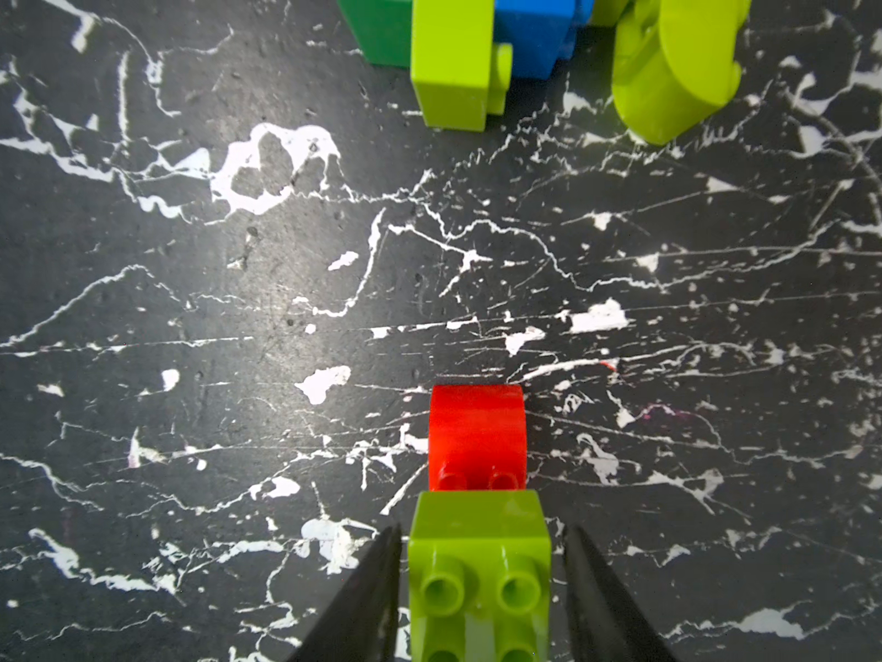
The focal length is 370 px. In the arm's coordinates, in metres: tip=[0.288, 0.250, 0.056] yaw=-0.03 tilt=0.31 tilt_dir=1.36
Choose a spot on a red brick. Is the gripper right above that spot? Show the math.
Red brick: at (477, 437)
Where the gripper would land: (486, 548)
Offset right in the image ≈ -0.003 m
Offset up in the image ≈ 0.020 m
Image right, in the arm's axes = (cos(yaw), sin(yaw)) = (cos(-0.03), sin(-0.03)) = (1.000, -0.030)
Image up, in the arm's axes = (-sin(yaw), cos(yaw)) = (0.030, 1.000)
Move = offset right · image right + offset up · image up = -0.003 · (1.000, -0.030) + 0.020 · (0.030, 1.000) = (-0.002, 0.020) m
New position = tip + move = (0.288, 0.250) + (-0.002, 0.020) = (0.286, 0.270) m
Length of the move = √((-0.002)² + 0.020²) = 0.02010 m
Lined up (within 0.02 m)? 0.02010 ≥ 0.02, so no
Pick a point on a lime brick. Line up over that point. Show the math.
Lime brick: at (479, 551)
Where the gripper would land: (486, 548)
Offset right in the image ≈ -0.002 m
Offset up in the image ≈ 0.011 m
Image right, in the arm's axes = (cos(yaw), sin(yaw)) = (cos(-0.03), sin(-0.03)) = (1.000, -0.030)
Image up, in the arm's axes = (-sin(yaw), cos(yaw)) = (0.030, 1.000)
Move = offset right · image right + offset up · image up = -0.002 · (1.000, -0.030) + 0.011 · (0.030, 1.000) = (-0.002, 0.011) m
New position = tip + move = (0.288, 0.250) + (-0.002, 0.011) = (0.286, 0.261) m
Length of the move = √((-0.002)² + 0.011²) = 0.011 m
Lined up before the move (within 0.02 m)? 0.011 < 0.02, so yes
